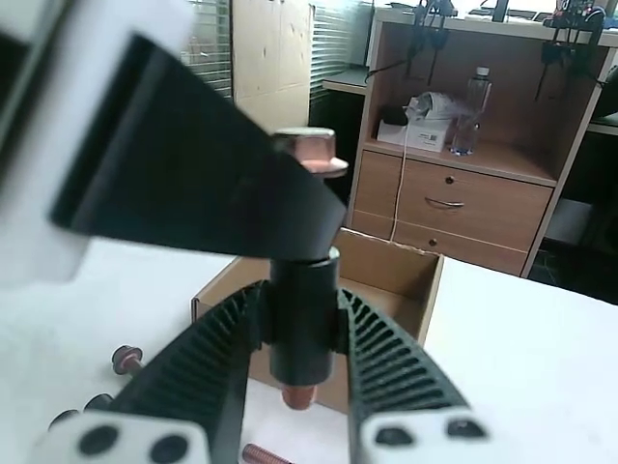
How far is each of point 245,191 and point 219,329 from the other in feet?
0.17

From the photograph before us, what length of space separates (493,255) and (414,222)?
215 mm

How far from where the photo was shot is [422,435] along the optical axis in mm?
74

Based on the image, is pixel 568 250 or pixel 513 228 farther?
pixel 568 250

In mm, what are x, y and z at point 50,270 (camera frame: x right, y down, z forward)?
(-32, 5, 52)

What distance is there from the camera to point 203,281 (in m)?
0.40

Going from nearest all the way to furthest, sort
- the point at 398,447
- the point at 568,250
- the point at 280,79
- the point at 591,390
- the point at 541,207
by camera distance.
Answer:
the point at 398,447 → the point at 591,390 → the point at 541,207 → the point at 280,79 → the point at 568,250

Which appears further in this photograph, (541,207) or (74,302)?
(541,207)

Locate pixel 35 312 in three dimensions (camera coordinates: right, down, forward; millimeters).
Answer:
(-220, 63, 340)

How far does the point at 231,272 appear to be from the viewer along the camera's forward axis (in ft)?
1.09

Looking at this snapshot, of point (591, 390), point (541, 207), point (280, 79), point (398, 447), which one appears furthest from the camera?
point (280, 79)

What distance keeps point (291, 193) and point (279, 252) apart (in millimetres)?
12

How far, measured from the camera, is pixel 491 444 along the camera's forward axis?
0.07m

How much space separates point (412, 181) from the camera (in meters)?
1.11

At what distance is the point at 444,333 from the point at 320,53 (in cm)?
125.0

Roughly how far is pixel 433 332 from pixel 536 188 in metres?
0.80

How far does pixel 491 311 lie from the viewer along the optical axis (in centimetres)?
39.8

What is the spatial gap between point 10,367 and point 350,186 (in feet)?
4.82

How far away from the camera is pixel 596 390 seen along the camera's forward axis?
1.070 ft

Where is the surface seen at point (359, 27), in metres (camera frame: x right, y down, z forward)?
(0.161, -0.786, 1.677)

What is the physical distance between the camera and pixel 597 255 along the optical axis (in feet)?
5.33

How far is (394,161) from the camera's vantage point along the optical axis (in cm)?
110.9

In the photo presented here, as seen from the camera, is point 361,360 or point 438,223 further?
point 438,223
